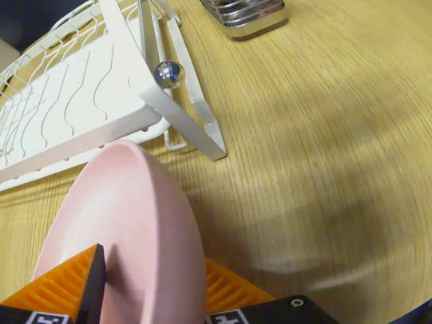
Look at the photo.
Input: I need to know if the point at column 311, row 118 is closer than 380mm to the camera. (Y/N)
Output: Y
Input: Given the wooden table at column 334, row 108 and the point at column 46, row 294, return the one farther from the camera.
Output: wooden table at column 334, row 108
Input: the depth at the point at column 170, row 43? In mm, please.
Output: 271
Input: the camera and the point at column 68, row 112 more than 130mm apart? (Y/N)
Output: Y
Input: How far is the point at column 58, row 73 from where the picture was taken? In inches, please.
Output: 13.6
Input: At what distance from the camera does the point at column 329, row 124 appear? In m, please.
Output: 0.178
